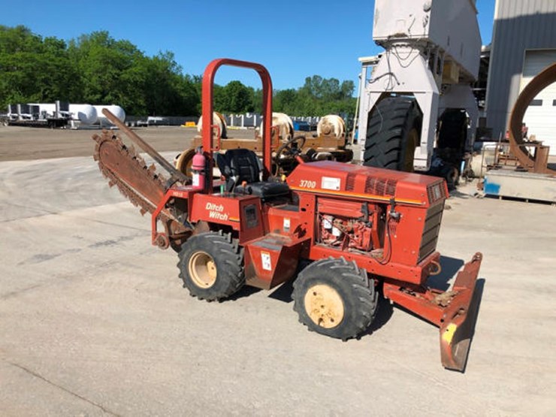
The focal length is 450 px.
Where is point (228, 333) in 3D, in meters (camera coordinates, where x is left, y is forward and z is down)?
(0.42, 3.85, 1.07)

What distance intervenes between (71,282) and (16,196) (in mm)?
5828

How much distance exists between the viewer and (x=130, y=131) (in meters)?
5.45

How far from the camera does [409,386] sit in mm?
3160

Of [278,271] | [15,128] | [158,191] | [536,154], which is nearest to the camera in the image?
[278,271]

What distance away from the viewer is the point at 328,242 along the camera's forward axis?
4266 millimetres

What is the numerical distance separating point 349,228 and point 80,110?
131ft

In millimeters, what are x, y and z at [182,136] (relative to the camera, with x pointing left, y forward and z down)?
(7392, 34594, -5566)

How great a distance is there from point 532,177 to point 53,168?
13.3 metres

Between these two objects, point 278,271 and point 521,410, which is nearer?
point 521,410

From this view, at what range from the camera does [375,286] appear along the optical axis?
4.23 m

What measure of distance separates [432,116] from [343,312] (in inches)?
198

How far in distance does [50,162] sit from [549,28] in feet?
67.6

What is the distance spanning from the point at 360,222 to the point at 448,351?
129 cm

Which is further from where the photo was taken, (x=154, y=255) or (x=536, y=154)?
(x=536, y=154)

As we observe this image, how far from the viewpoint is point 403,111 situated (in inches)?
272

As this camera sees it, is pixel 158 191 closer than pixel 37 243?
Yes

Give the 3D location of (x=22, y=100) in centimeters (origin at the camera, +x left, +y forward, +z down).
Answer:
(2836, 4984, -1203)

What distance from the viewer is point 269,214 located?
4582 millimetres

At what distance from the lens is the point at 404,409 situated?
291cm

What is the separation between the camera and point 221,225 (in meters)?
4.75

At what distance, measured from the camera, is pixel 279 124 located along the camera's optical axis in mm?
10352

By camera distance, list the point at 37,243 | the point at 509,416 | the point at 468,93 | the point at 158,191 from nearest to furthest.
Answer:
the point at 509,416 < the point at 158,191 < the point at 37,243 < the point at 468,93
